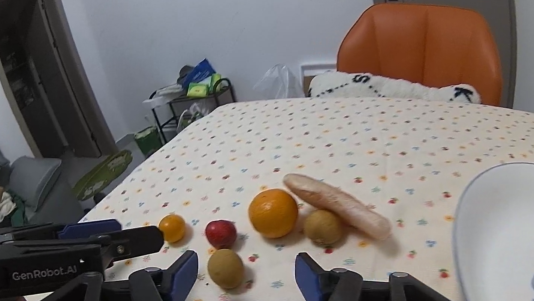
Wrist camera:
Operator: how wide would u say the orange located at (274, 208) is
A. 1.8 cm
B. 3.6 cm
C. 0.9 cm
Robot: B.
Operator: How about the brownish-green round fruit located at (226, 266), does it exceed 4 cm across?
A. No
B. Yes
Robot: A.
Operator: How far away from the viewer does the brownish-green round fruit located at (226, 266) sit?
A. 12.4 cm
B. 27.0 cm
C. 18.3 cm
D. 8.4 cm
Robot: C.
